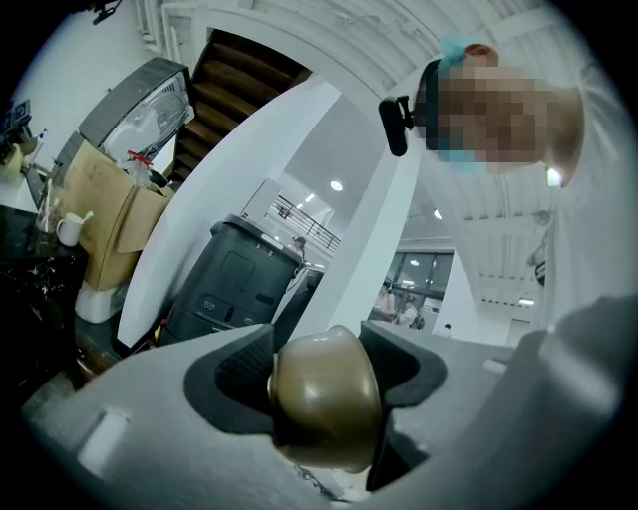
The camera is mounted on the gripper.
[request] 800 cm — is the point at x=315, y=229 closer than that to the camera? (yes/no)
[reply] Yes
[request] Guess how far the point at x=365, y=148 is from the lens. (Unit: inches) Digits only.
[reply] 144.5
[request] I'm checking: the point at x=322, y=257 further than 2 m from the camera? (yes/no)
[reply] Yes
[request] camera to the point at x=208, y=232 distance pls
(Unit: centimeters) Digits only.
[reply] 102.1
